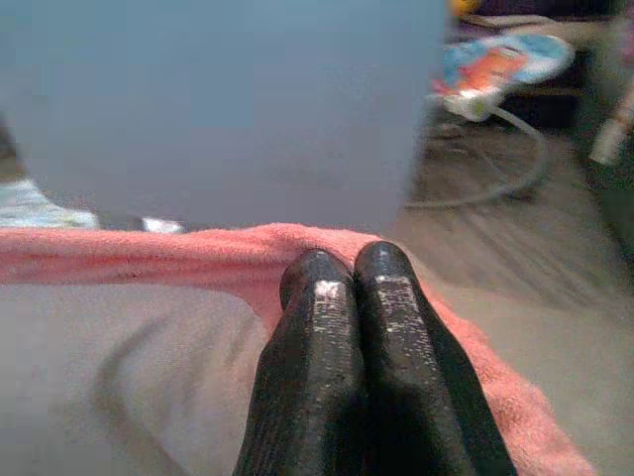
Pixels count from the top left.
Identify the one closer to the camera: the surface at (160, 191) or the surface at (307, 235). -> surface at (307, 235)
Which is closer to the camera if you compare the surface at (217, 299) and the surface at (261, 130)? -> surface at (217, 299)
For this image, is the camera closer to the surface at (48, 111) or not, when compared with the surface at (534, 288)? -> Yes
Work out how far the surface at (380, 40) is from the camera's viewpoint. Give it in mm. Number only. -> 222
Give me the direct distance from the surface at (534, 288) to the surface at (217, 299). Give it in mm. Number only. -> 892
